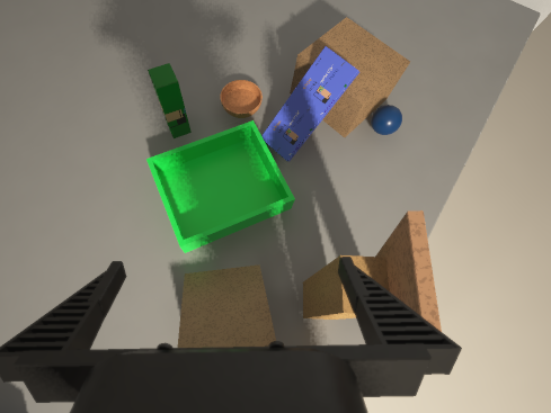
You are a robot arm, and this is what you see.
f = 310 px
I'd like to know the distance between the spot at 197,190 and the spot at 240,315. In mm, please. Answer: approx. 172 mm
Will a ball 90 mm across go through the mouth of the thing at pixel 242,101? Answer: no
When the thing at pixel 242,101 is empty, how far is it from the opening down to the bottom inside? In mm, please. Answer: approx. 13 mm
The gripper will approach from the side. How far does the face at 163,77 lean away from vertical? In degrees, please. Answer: approx. 90 degrees
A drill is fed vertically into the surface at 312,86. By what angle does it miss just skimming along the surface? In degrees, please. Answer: approx. 50 degrees
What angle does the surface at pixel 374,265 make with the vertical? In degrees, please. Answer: approx. 90 degrees
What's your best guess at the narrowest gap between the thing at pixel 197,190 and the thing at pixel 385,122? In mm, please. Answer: approx. 153 mm
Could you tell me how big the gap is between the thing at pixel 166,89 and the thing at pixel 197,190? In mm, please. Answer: approx. 36 mm
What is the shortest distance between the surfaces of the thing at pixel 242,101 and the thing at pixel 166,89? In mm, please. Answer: approx. 54 mm
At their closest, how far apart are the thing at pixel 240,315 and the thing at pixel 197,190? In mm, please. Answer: approx. 25 mm
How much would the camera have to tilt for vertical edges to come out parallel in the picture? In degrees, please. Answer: approx. 68 degrees
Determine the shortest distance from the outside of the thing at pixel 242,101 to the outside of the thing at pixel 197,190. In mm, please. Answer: approx. 25 mm
